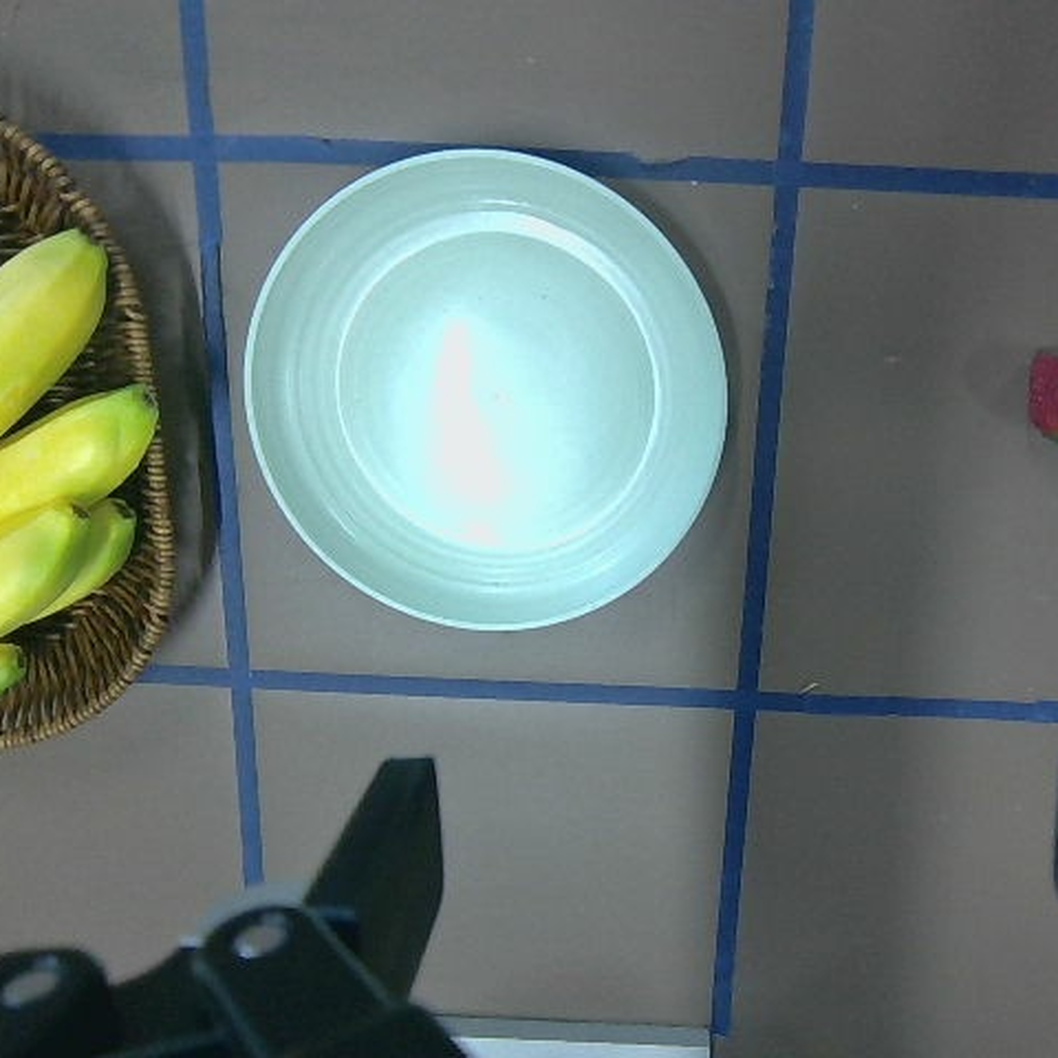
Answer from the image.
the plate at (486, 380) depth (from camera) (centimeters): 43.8
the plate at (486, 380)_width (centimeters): 19.7
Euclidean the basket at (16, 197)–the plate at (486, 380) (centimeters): 19.8
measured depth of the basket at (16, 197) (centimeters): 41.0
